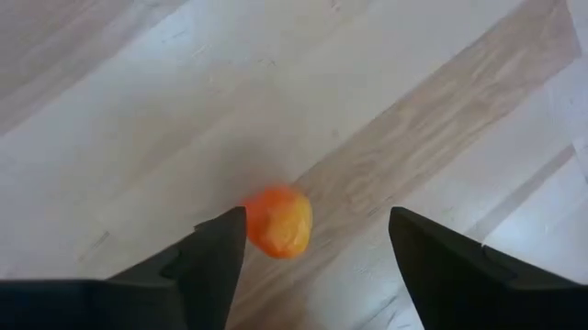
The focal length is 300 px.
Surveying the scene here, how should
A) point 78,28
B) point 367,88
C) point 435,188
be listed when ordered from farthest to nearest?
point 435,188, point 367,88, point 78,28

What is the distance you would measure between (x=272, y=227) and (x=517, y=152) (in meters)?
0.151

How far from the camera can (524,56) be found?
158 mm

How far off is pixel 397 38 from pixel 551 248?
173mm

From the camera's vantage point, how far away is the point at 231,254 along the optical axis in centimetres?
8.5

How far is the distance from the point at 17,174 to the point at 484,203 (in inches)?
8.96

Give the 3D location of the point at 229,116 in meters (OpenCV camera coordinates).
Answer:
(-0.029, -0.022, 0.130)

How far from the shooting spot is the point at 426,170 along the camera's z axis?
0.520 ft

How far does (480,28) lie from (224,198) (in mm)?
152

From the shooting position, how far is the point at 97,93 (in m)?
0.117

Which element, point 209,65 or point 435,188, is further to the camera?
point 435,188

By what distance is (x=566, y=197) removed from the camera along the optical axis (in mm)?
186

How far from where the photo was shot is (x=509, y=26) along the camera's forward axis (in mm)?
152

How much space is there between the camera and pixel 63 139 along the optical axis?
0.117 metres

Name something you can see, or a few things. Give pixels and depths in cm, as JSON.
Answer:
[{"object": "small orange fruit", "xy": [278, 221], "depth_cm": 11.7}]

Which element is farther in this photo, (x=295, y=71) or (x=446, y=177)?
(x=446, y=177)

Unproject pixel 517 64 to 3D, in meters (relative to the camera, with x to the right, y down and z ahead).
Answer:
(0.119, -0.056, 0.158)

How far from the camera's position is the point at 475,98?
0.513ft
